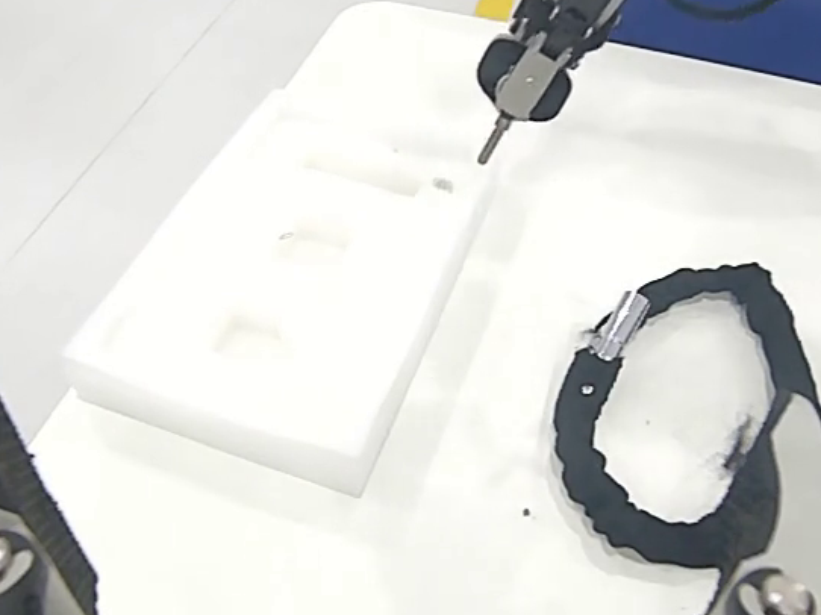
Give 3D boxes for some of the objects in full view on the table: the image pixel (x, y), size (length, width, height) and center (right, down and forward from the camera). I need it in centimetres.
1. white foam block: [282, 315]; [28.8, 20.5, 4.1]; [-7.4, -2.3, 51.5] cm

